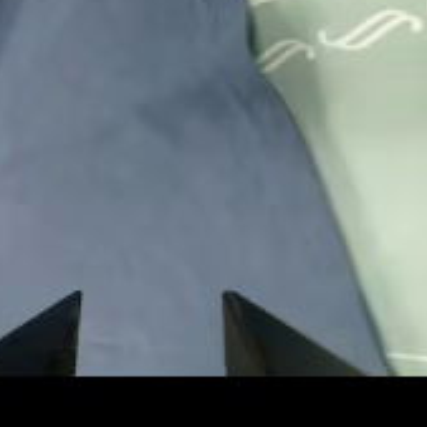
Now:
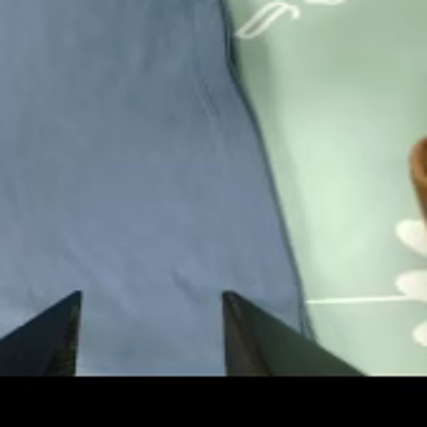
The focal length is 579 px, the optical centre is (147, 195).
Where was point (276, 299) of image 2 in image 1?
[341, 347]
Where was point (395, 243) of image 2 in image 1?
out of view
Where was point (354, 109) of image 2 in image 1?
out of view
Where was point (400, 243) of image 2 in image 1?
out of view
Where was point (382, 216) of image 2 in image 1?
out of view
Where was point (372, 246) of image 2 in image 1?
out of view
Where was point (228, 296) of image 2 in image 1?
on the gripper
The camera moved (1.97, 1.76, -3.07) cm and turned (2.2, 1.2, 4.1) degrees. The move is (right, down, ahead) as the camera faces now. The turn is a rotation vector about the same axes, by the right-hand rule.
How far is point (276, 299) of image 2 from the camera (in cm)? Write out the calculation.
Match in image 1: (341, 347)
Lens distortion: small
Corrected for the turn = (341, 347) rotated by (-2.2, -1.2, -4.1) degrees = (341, 356)
Disparity in x = 341 − 276 = 65 px
Pixels from centre = 341 − 147 = 194 px
Depth = (focal length × move right − pixels from centre × move ahead) / disparity = (579 × 1.97 − 194 × (-3.07)) / 65 = (1140.63 − (-595.58)) / 65 = 1736.21 / 65 = 26.7 cm
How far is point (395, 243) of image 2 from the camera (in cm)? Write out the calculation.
Match in image 1: out of view, so can't triangulate
Depth by eye ≈ 22.6 cm
